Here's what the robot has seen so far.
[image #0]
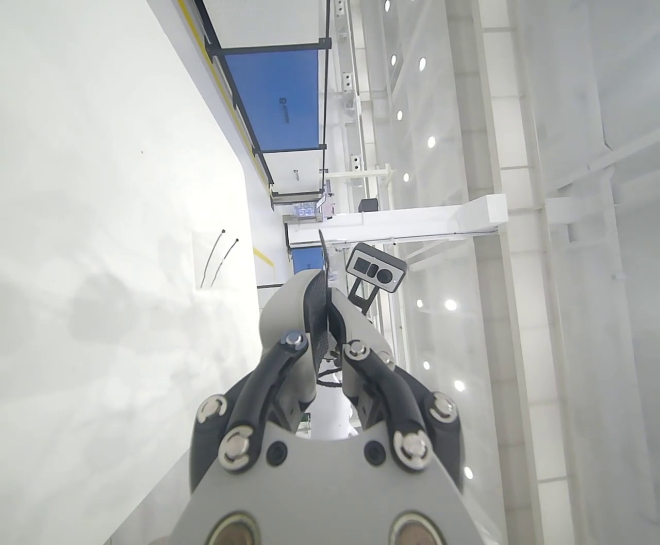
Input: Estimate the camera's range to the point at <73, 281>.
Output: 0.18 meters.
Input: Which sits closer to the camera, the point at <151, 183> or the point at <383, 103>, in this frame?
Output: The point at <151, 183>.
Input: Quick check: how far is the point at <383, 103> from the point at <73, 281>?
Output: 7.60 meters.
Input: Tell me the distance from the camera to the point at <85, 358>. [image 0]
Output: 0.18 meters.
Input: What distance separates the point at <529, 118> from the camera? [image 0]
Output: 3.11 meters.
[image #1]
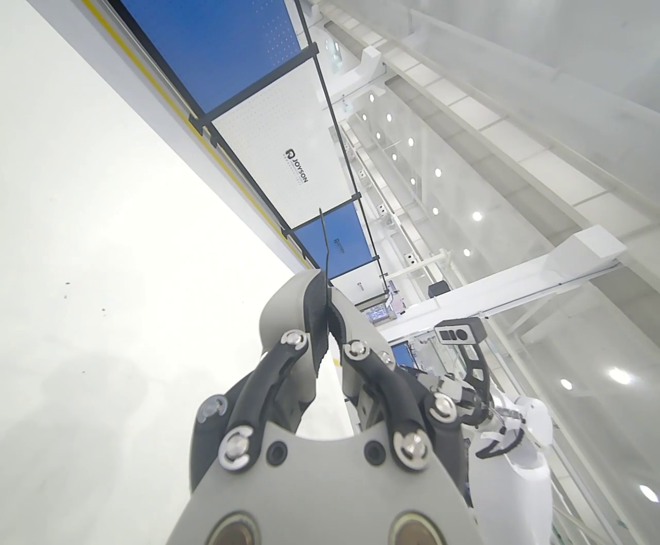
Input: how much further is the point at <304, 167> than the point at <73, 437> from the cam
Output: 2.14 meters.
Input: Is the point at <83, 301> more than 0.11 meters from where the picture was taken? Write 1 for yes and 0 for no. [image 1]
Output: 1
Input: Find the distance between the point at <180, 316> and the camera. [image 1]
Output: 0.26 meters.
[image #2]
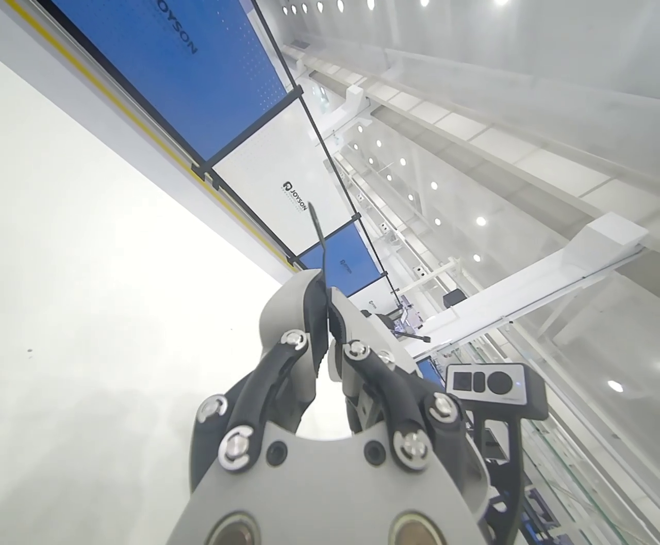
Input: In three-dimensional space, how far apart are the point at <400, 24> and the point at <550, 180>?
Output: 4.76 meters.
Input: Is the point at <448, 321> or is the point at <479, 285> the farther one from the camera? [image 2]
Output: The point at <479, 285>.
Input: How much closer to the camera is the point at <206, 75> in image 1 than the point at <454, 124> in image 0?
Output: 2.28 meters.
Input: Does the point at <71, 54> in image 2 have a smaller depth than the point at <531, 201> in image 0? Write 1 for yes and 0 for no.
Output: 1
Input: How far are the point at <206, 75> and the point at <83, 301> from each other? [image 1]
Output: 2.26 meters.
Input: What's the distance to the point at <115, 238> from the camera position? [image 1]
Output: 0.22 meters.
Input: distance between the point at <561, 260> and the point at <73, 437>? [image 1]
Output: 4.40 meters.
